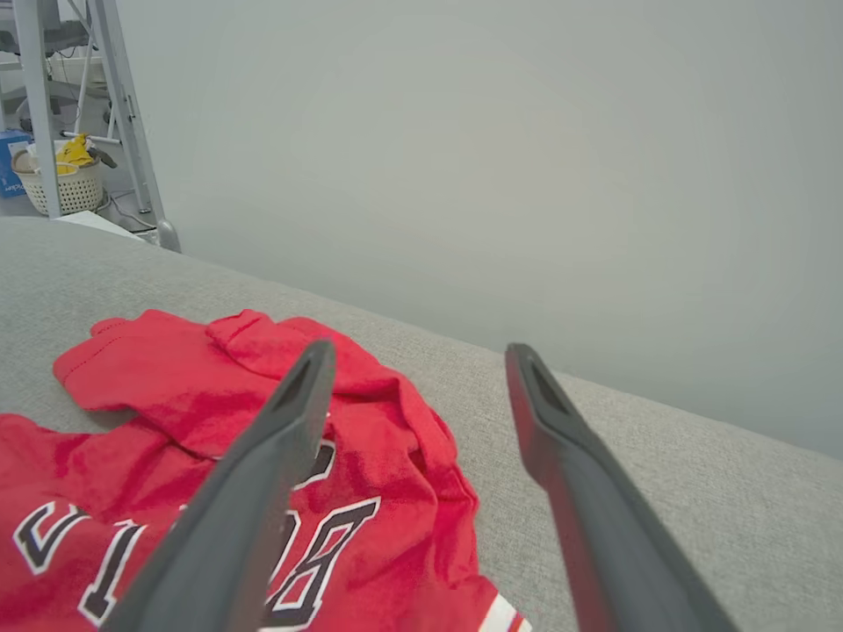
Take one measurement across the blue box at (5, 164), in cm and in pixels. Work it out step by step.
True size ≈ 21.4 cm
Endpoints: (1, 132), (10, 196)
Apparent size = √((10 − 1)² + (196 − 132)²) = 65 px
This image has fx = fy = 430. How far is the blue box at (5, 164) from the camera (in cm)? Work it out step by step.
Depth = focal length × true size / apparent size = 430 × 21.4 / 65 = 141.6 cm
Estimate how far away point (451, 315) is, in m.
0.606
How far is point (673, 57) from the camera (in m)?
0.364
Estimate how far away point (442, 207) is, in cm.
53.5
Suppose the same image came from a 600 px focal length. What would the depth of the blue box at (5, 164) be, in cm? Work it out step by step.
Depth = focal length × true size / apparent size = 600 × 21.4 / 65 = 197.5 cm
